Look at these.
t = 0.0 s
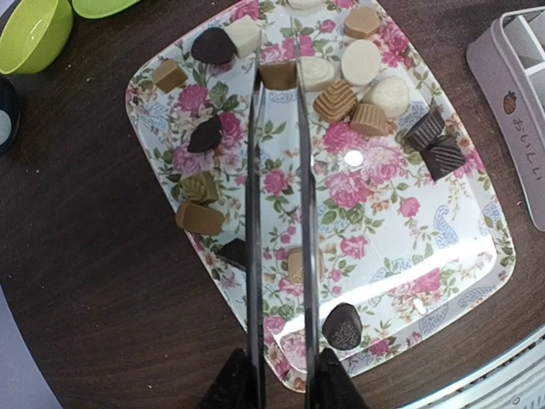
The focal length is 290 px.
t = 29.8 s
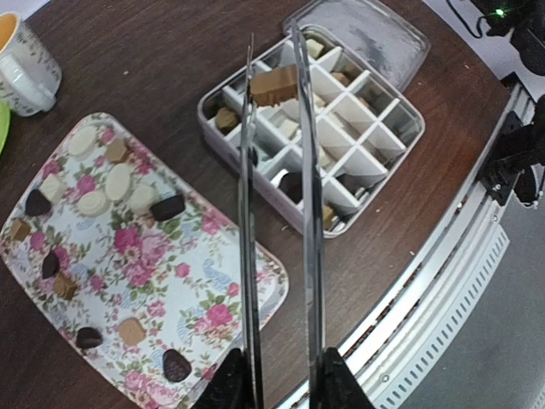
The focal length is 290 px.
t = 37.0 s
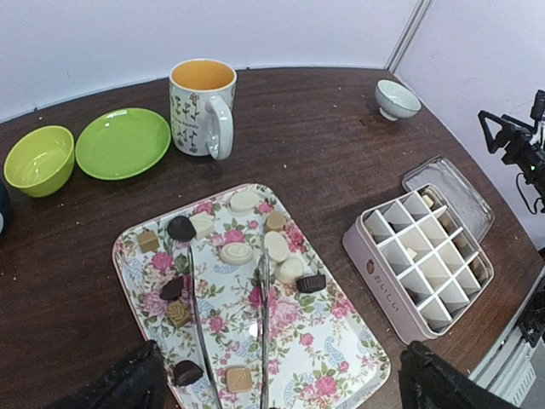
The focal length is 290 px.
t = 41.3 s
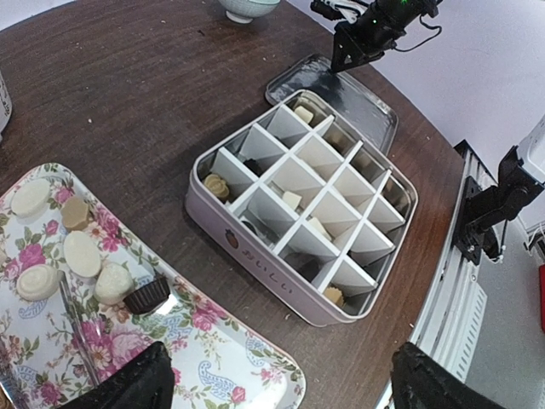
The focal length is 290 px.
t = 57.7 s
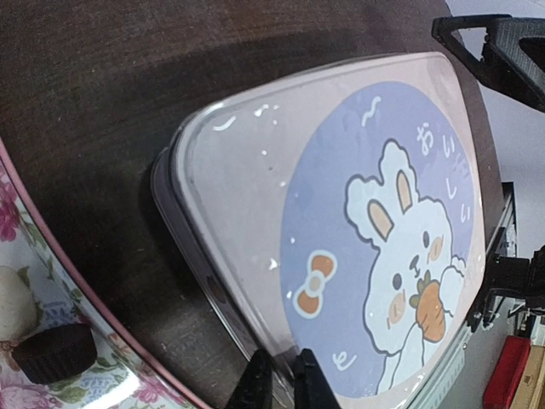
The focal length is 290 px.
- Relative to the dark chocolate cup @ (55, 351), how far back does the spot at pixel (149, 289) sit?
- roughly 4.7 centimetres
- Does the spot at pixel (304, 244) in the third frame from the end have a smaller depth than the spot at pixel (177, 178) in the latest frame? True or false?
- false
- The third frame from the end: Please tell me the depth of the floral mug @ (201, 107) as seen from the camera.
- roughly 32.9 centimetres
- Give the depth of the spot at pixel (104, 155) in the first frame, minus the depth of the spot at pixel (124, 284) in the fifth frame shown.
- 11.4 centimetres
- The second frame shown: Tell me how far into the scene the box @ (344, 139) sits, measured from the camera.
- roughly 27.4 centimetres
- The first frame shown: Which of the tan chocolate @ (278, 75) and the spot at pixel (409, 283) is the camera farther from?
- the spot at pixel (409, 283)
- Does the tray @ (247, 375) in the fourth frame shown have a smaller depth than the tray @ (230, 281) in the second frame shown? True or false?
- true
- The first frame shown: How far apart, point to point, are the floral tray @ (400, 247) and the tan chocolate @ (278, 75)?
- roughly 15.0 centimetres
